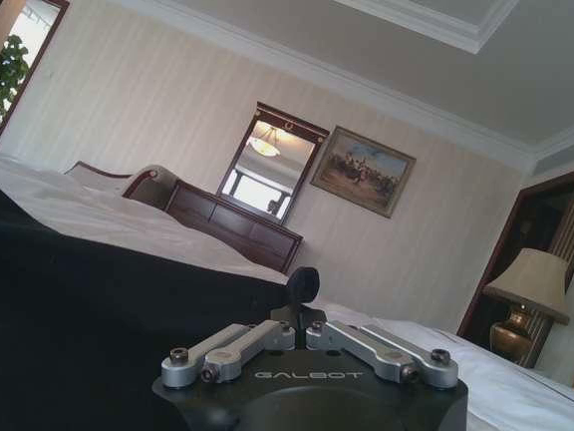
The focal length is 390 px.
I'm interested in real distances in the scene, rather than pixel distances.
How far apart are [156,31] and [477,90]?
3098mm

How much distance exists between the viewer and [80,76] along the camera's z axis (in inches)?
156.70

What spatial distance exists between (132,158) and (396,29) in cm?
263.8

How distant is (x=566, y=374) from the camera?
2.006 m

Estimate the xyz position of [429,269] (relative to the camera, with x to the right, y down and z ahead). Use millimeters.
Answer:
(1285, 495, 3549)

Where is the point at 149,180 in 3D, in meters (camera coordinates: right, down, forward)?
(-1.076, -0.276, 3.040)

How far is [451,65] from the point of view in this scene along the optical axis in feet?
9.798

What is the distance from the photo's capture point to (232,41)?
392.5cm

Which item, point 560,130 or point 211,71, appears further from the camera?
point 211,71

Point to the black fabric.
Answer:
(62, 334)

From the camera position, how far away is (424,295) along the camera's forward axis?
352.1 centimetres

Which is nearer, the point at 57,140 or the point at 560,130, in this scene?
the point at 560,130

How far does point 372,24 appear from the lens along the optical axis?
2.942 m

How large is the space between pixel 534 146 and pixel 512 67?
1.136m

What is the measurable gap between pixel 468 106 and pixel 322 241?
1728 millimetres

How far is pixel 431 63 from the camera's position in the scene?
3068 millimetres

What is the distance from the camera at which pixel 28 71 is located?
13.176ft

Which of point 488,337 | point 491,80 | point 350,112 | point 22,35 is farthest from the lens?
point 22,35
